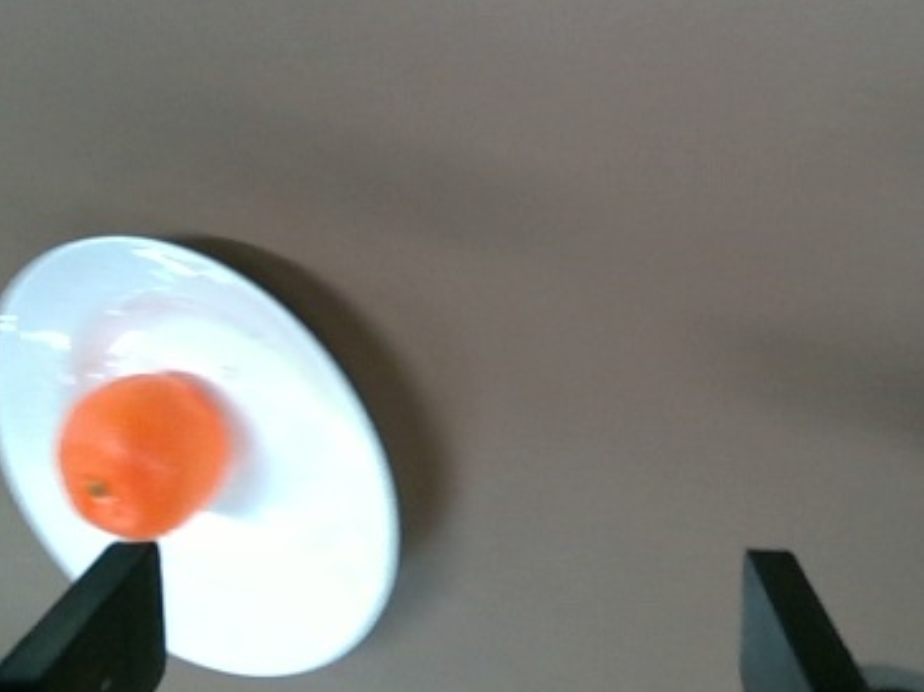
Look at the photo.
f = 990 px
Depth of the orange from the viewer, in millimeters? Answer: 422 mm
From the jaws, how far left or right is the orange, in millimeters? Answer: left 151 mm
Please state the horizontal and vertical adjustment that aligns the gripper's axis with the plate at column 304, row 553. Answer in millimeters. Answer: left 92 mm, down 136 mm
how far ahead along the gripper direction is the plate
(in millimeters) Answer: 289 mm
